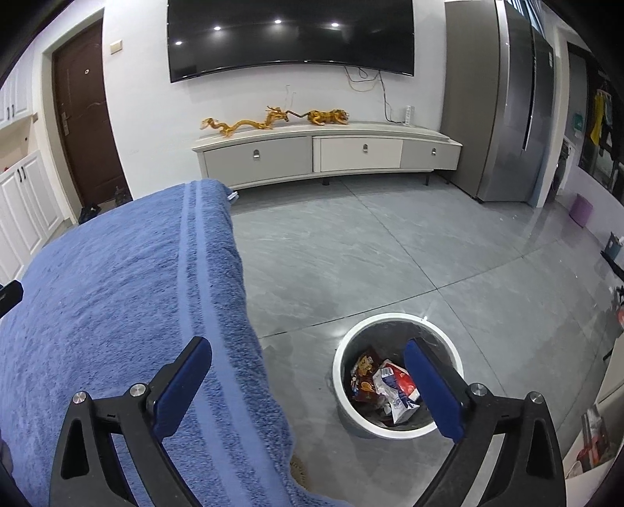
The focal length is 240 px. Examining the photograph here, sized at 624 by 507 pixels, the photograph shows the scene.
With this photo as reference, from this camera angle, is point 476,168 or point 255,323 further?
point 476,168

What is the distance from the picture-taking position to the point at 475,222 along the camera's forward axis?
1.242 m

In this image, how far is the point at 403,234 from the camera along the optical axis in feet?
3.679

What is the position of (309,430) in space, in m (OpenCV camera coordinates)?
(0.004, 0.404, 0.518)

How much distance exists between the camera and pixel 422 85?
1.257 metres

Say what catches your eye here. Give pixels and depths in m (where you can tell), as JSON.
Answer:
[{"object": "round white-rimmed grey trash bin", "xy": [394, 319], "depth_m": 0.453}, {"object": "blue terry-cloth cover", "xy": [116, 281], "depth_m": 0.249}, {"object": "glossy grey tiled floor", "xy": [390, 249], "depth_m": 1.031}, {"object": "big black curved television", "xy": [290, 35]}, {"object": "low white-and-grey drawer cabinet", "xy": [327, 152], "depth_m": 1.250}, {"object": "white-and-red carton", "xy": [396, 385], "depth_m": 0.452}]

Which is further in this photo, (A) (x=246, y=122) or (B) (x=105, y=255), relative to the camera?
(A) (x=246, y=122)

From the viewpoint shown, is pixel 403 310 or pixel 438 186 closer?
pixel 403 310

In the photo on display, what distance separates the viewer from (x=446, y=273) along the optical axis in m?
0.918

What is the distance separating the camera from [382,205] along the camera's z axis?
4.374 feet

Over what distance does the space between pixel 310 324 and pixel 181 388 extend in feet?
2.293

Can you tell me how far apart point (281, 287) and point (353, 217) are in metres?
0.590

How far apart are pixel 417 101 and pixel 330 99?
73.1cm

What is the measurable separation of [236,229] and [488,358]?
1.239 metres

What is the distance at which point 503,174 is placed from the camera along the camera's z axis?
1.256 m

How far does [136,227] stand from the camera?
0.342 meters

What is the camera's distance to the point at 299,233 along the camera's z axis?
1.127 meters

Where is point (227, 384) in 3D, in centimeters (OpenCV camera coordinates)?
(-6.4, 8.9, 16.8)
